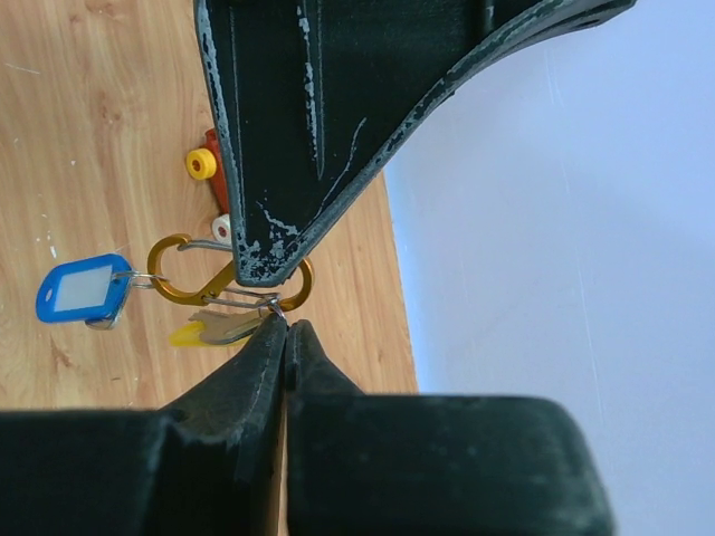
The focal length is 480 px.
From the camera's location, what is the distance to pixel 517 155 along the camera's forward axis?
2.123 feet

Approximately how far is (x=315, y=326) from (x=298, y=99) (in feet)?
1.506

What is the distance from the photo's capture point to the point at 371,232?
0.680 meters

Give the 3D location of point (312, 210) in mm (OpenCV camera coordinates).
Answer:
(-12, -15, 123)

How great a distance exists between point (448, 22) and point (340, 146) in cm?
3.5

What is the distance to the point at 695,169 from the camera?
0.557 meters

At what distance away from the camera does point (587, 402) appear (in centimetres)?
64.4

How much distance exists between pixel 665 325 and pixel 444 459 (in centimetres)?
65.8

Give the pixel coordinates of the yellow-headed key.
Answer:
[211, 328]

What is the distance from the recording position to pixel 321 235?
0.126m

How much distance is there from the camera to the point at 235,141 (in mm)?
116

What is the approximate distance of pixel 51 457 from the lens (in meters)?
0.030

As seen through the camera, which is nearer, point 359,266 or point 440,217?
point 359,266

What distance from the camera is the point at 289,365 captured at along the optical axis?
3.94 inches

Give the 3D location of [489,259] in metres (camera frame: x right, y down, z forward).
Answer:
(0.180, -0.012, 0.682)

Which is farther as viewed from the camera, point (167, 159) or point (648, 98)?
point (648, 98)

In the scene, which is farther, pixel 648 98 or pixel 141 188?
pixel 648 98

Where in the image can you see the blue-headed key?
(83, 293)

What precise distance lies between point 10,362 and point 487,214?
22.57 inches
